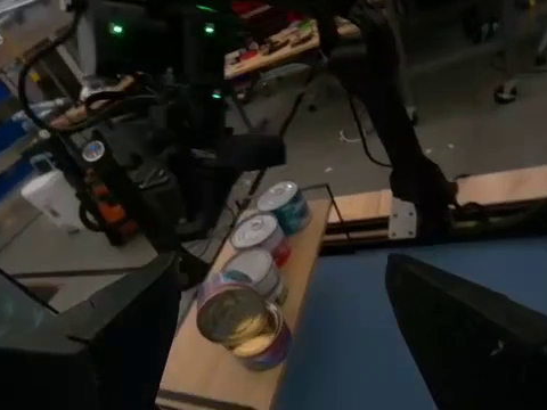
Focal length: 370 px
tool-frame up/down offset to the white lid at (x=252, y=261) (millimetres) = down by 200
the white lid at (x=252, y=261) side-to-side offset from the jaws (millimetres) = left by 12
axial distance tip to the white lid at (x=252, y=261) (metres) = 0.38
